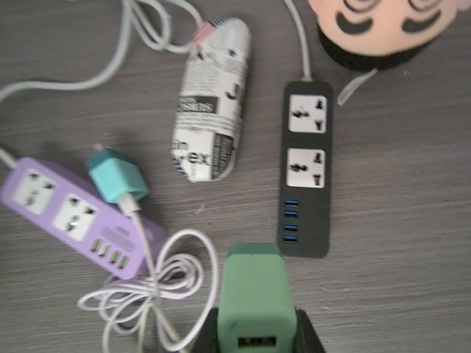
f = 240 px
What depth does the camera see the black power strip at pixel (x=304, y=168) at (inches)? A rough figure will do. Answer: Estimated at 9 in.
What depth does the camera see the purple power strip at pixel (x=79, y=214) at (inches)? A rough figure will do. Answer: Estimated at 9 in.
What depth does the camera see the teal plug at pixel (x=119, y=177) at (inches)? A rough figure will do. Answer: Estimated at 9 in.
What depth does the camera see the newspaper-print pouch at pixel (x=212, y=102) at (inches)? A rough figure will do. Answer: Estimated at 9 in.
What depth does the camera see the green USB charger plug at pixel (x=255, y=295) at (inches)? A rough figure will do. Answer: Estimated at 3 in.
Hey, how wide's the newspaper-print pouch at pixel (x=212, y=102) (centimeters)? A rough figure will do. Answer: That'd be about 7 cm.
